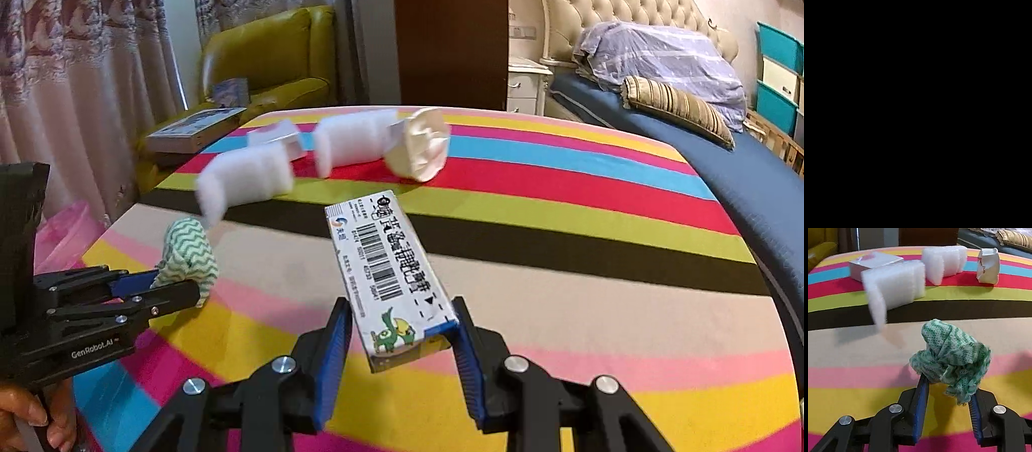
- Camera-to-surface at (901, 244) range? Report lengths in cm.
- 64.3cm.
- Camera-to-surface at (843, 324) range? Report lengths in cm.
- 20.0cm.
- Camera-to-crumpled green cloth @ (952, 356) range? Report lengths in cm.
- 9.9cm.
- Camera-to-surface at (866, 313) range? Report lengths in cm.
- 21.4cm.
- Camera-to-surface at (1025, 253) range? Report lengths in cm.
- 99.5cm.
